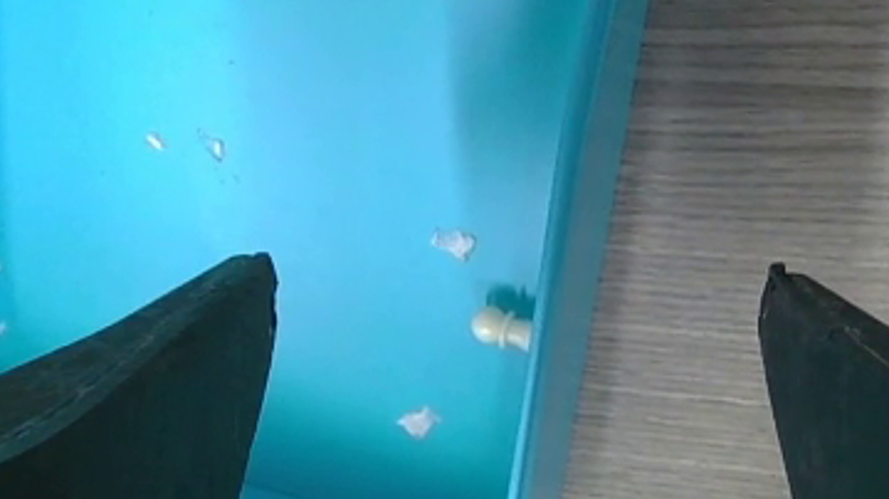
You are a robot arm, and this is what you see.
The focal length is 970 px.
Horizontally, is the blue tray at <339, 45> to the left or right of the gripper in the frame? Format: JSON
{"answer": "left"}
To bring the off-white pawn at <497, 329> to the blue tray at <339, 45>, is the motion to the right or to the left in the image? Format: JSON
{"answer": "left"}
In the image, to move the blue tray at <339, 45> to the off-white pawn at <497, 329>, is the direction down or up? Format: JSON
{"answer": "down"}
